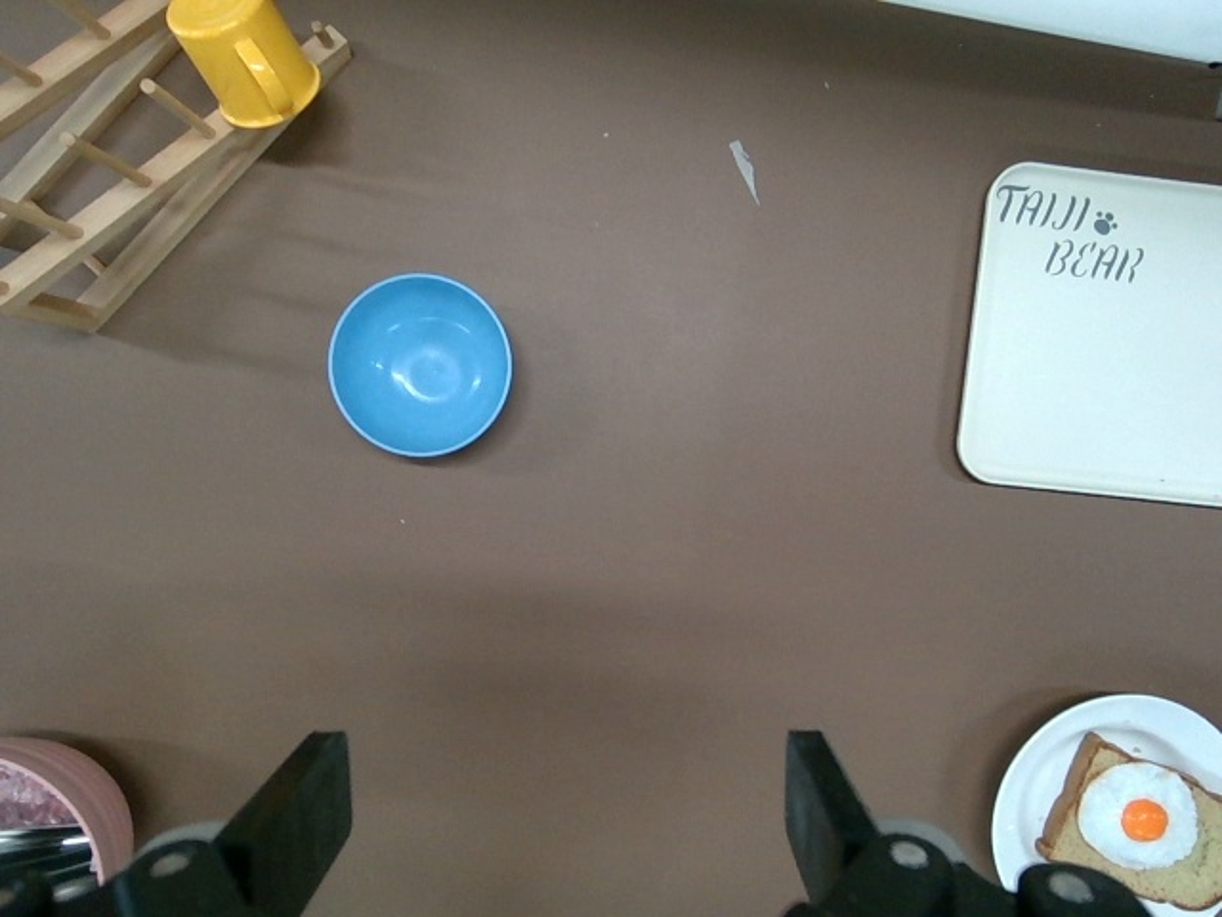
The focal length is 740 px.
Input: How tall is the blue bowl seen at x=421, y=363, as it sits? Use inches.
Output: 1.7 inches
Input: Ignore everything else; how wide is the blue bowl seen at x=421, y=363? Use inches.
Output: 5.3 inches
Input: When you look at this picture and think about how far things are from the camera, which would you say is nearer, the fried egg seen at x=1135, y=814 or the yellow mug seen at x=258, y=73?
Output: the yellow mug
